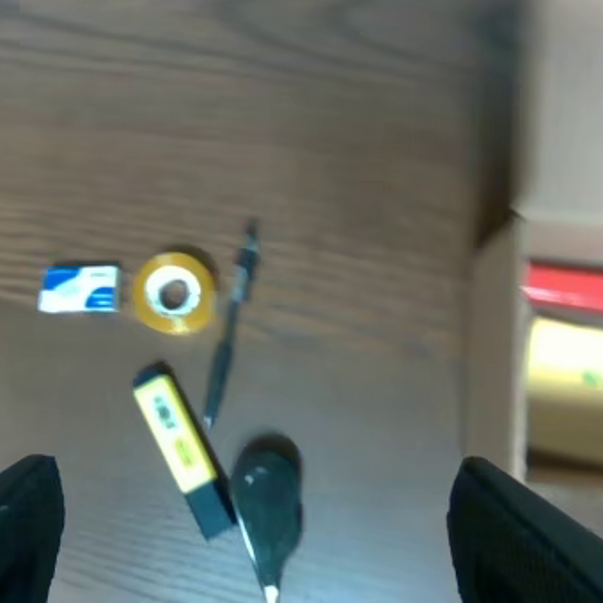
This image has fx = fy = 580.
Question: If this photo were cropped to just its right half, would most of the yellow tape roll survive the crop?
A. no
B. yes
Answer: A.

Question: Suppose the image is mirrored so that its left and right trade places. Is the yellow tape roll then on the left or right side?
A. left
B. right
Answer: B.

